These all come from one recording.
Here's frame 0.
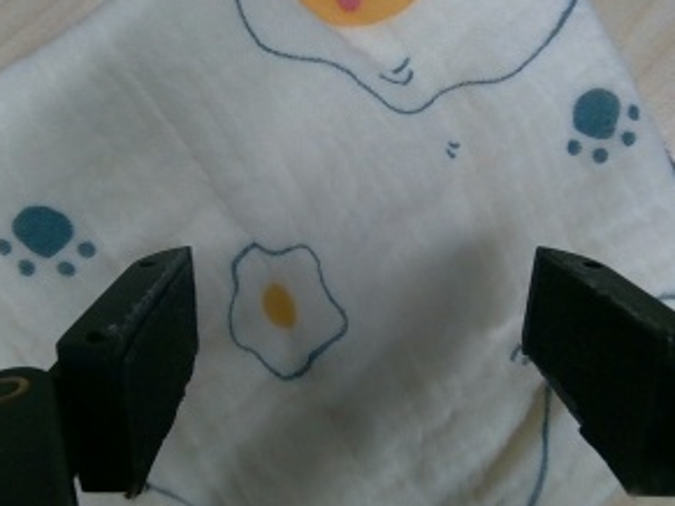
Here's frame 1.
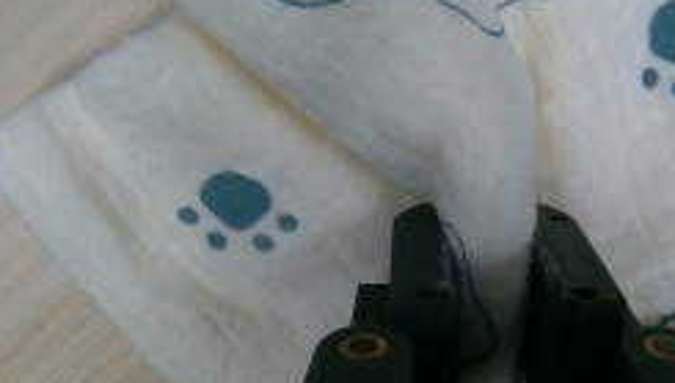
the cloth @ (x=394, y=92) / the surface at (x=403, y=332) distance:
0.035 metres
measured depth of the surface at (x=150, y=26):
0.096 metres
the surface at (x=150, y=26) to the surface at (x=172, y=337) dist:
0.049 metres
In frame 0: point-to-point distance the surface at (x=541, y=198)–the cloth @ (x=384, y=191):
0.033 metres
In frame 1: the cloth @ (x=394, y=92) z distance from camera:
0.088 metres
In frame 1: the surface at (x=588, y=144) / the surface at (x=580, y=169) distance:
0.004 metres
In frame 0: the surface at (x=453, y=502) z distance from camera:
0.122 metres
